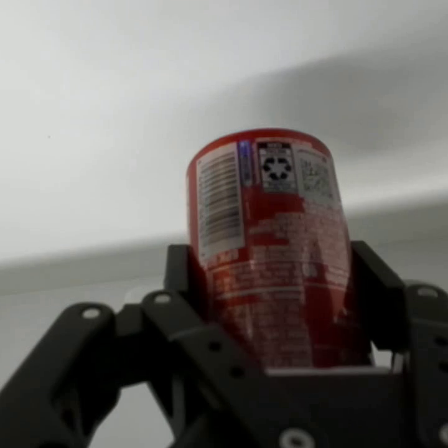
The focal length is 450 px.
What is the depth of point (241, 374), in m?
0.087
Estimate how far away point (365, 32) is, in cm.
19.5
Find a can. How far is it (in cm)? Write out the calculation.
Position in the image: (266, 216)
Edge pixels: (197, 268), (349, 239)
Size in pixels = √((349 − 197)² + (268 − 239)²) = 155 px
Physical size ≈ 5.0 cm
Depth = focal length × physical size ÷ size in pixels = 450 × 5.0 ÷ 155 = 14.5 cm
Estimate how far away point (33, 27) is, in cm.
18.8
